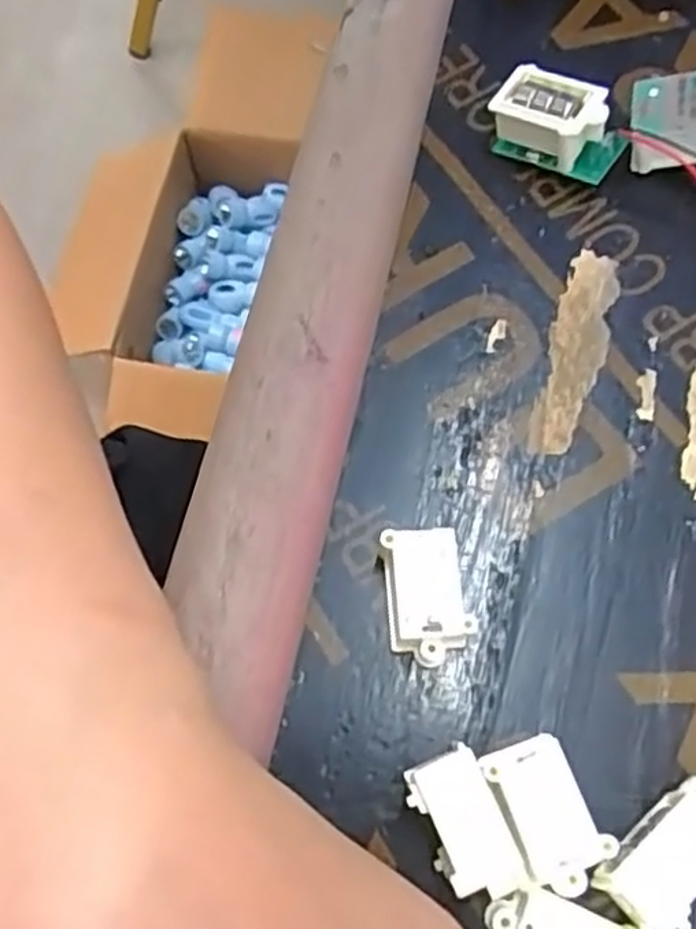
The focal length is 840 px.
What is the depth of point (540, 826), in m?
0.164
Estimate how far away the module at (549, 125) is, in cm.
22.7
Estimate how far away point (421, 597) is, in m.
0.180
